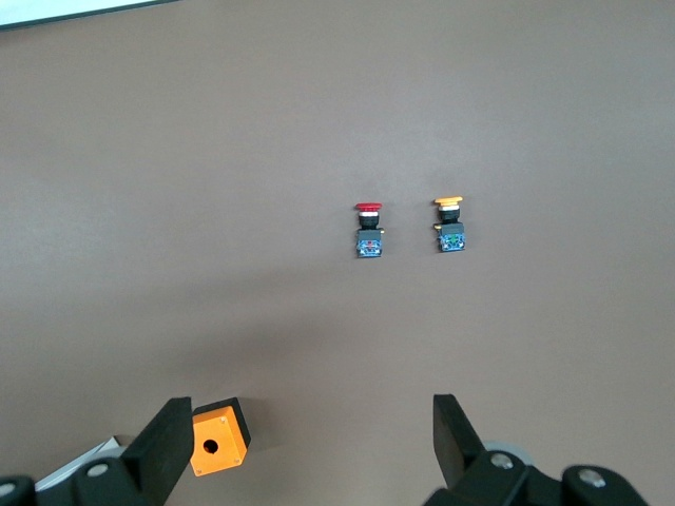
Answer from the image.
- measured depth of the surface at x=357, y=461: 65 cm.
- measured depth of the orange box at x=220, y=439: 58 cm.
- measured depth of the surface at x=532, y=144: 59 cm.
